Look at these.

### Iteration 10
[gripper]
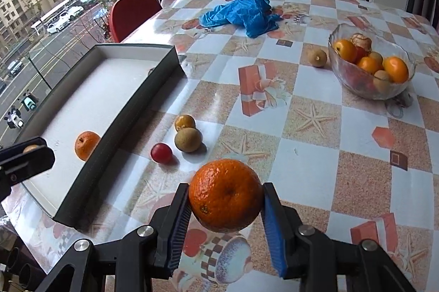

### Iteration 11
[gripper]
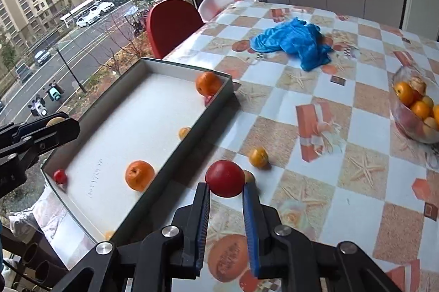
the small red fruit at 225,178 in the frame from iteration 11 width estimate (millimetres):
22
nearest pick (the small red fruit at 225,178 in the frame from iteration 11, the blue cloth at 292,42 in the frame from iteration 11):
small red fruit
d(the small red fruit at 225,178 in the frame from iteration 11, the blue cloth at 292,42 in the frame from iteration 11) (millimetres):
333
